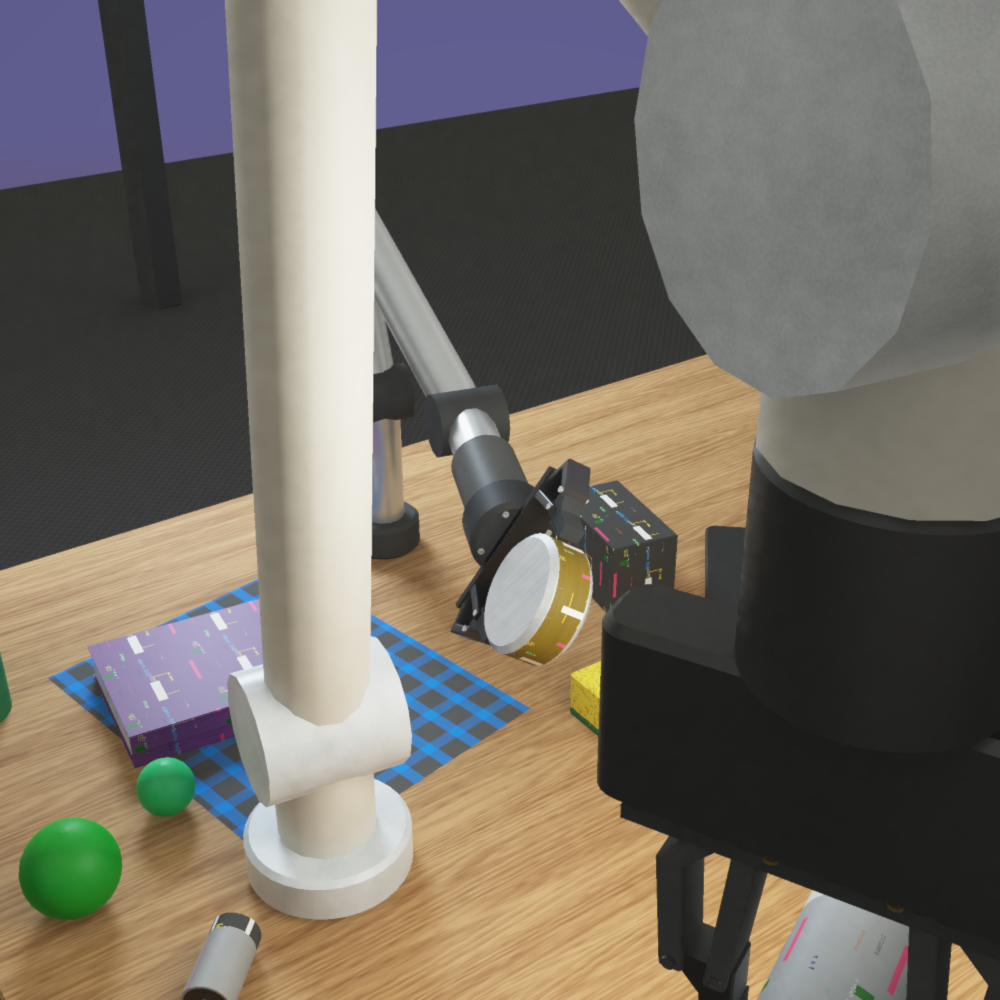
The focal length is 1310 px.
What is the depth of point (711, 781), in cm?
35.2
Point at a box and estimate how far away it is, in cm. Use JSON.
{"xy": [624, 543], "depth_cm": 117.9}
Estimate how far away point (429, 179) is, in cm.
526.4
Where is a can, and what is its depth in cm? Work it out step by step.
Location: (538, 600)
Opposite edges: (515, 658), (562, 542)
Size in the image = sqrt((562 - 515)^2 + (658 - 542)^2) = 125 px
True size: about 8.2 cm
Depth = focal length * true size / size in the image = 1310 * 8.2 / 125 = 85.9 cm
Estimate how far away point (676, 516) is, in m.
1.373
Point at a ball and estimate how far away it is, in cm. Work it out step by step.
Location: (165, 787)
Opposite edges: (144, 808), (186, 766)
Size in the image = sqrt((186 - 144)^2 + (808 - 766)^2) = 59 px
True size: about 4.2 cm
Depth = focal length * true size / size in the image = 1310 * 4.2 / 59 = 93.3 cm
